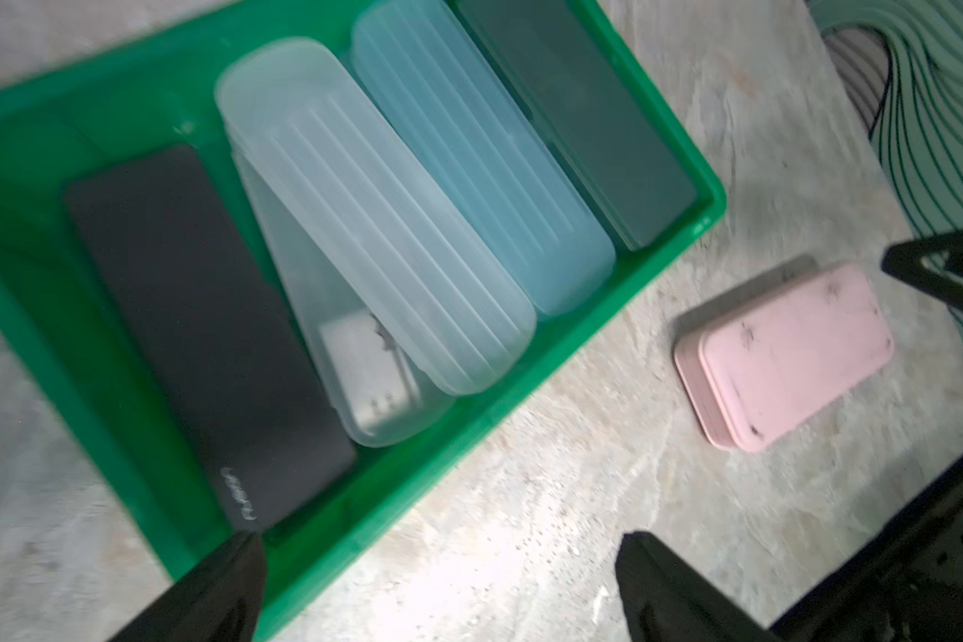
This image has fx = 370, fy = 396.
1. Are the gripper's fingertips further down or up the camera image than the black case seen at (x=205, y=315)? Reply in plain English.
The gripper's fingertips are further down in the camera image.
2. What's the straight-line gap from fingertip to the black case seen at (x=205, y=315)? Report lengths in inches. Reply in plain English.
That's about 6.7 inches.
